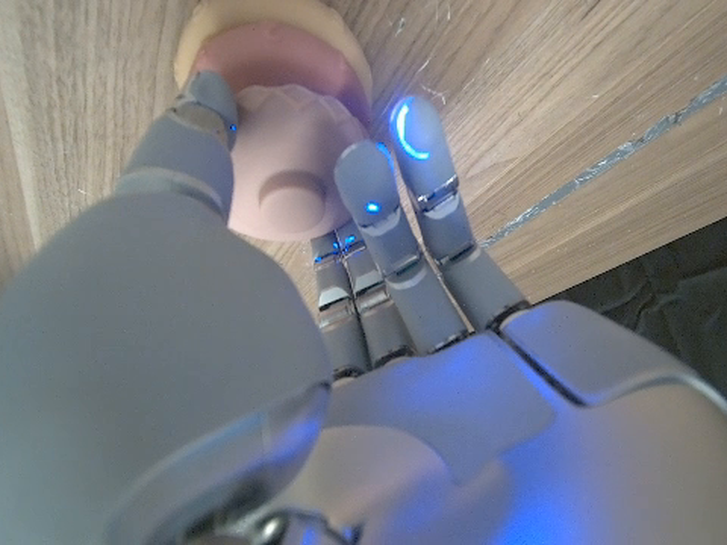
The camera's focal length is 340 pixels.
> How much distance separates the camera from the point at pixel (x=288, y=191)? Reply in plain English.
About 5.0 inches.
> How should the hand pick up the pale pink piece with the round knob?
Grip it gently from opposite sides between the thumb and fingers, then lift it straight off the pieces beneath it.
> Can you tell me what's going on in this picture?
A grey robotic hand with glowing blue lights is reaching around a stack of pastel pink and cream pieces on a wood-grain surface.
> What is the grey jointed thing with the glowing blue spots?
A robotic hand
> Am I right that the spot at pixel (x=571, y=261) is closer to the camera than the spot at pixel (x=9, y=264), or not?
Nope.
